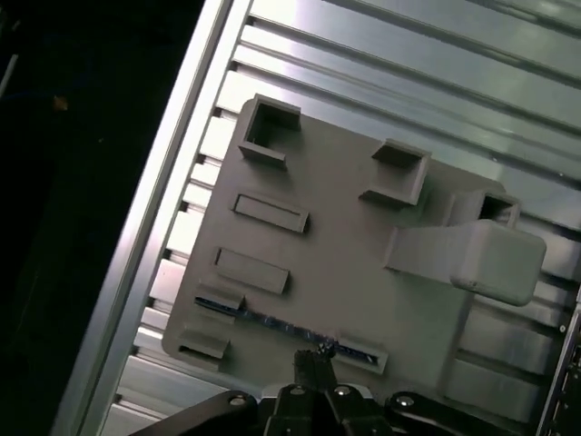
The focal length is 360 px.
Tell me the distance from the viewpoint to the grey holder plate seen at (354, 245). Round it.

28 centimeters.

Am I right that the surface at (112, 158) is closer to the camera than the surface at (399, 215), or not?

No.

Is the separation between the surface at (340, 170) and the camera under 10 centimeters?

No.

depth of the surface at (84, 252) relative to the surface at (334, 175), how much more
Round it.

79 centimeters.

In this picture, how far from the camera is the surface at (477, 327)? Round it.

28 centimeters.

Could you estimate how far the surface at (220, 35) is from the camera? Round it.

29 centimeters.

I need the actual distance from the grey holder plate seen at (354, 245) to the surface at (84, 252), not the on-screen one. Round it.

103 centimeters.

